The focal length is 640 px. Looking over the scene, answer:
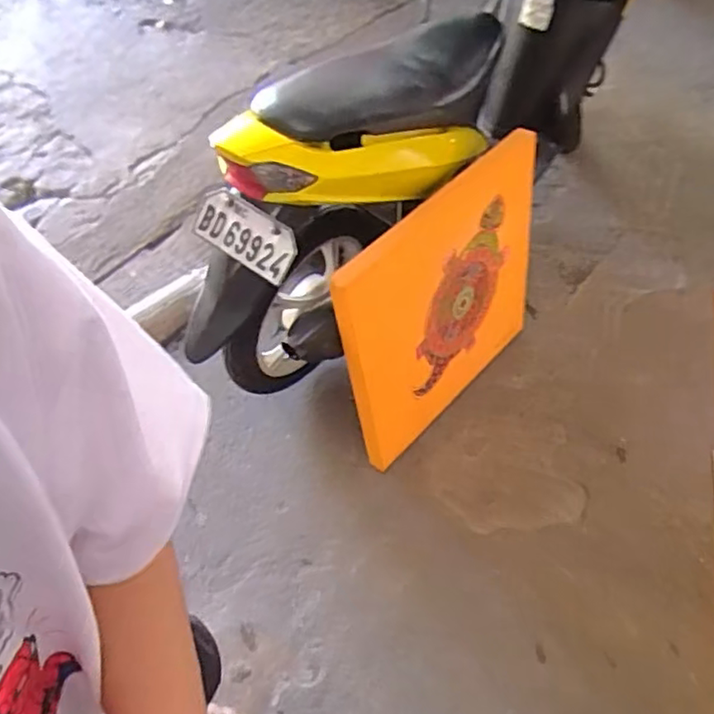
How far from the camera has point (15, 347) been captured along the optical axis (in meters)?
0.271

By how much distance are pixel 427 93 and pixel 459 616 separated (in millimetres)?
1110

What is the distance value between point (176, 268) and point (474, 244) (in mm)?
953

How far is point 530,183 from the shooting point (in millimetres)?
1450

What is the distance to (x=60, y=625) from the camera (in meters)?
0.387

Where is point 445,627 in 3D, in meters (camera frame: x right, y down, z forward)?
(0.194, 0.595, 1.411)

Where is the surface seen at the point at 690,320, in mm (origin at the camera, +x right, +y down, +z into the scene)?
(964, -107, 1843)

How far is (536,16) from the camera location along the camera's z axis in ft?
5.469

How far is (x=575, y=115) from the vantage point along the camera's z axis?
1.885 m

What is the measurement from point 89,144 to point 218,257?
1306 millimetres

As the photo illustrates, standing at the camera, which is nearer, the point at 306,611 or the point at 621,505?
the point at 306,611

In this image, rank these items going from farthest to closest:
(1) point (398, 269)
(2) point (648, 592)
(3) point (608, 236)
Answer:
(3) point (608, 236) → (2) point (648, 592) → (1) point (398, 269)

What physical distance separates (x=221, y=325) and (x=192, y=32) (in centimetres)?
180.5

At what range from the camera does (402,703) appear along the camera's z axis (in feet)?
4.357

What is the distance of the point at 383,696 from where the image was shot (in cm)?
133.2

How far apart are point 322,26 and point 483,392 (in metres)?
1.802

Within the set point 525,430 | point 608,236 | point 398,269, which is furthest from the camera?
point 608,236

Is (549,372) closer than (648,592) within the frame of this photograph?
No

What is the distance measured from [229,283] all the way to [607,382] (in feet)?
3.527

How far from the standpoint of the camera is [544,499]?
5.182 ft

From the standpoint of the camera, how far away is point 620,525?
1.553 m

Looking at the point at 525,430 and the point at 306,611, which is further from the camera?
the point at 525,430

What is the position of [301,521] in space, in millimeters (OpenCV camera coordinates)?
(-132, 388, 1515)
